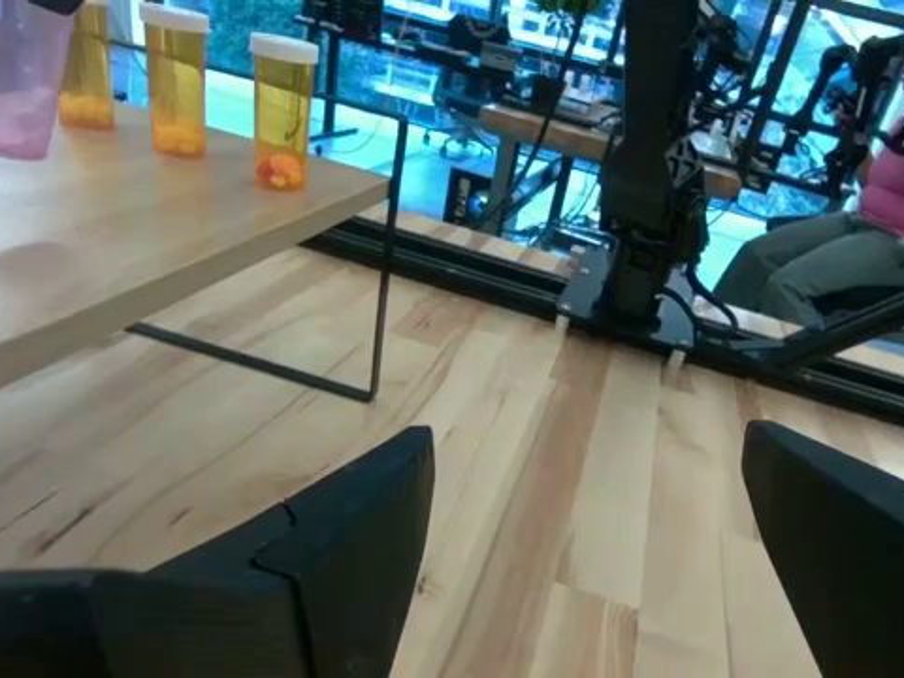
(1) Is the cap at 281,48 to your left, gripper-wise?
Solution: yes
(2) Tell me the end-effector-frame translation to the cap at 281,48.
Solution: 11.3 cm left / 8.5 cm up / 17.6 cm forward
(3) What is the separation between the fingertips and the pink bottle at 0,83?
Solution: approx. 20.1 cm
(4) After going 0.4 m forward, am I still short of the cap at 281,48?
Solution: no
